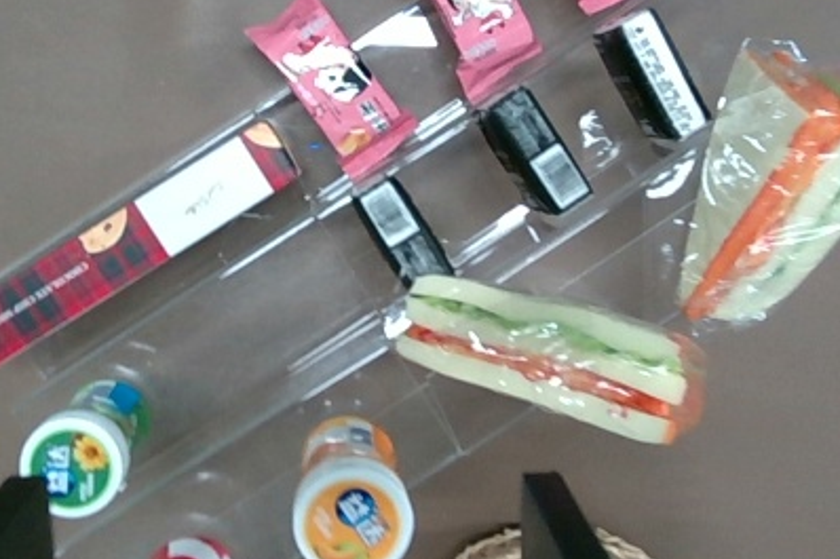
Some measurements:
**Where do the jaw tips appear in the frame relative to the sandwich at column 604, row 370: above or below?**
Below

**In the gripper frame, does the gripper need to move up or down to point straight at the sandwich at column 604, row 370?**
Down

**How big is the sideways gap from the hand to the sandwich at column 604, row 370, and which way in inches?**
Right: 5.0 inches

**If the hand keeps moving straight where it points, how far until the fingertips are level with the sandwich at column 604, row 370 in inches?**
About 8.5 inches

